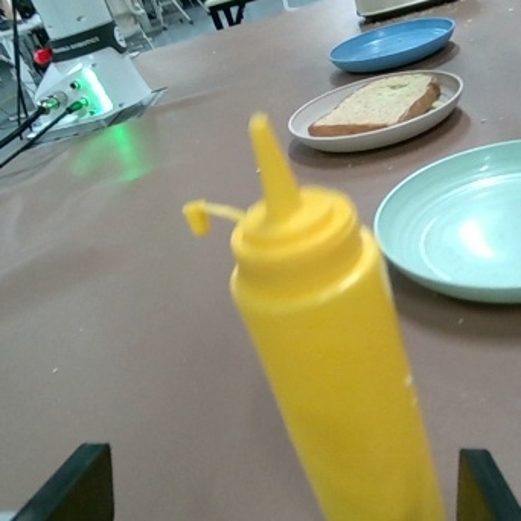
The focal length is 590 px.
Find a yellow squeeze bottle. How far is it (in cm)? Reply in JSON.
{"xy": [311, 288], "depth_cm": 16.0}
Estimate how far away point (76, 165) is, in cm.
84.5
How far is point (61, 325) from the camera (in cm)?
46.5
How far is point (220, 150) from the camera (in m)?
0.736
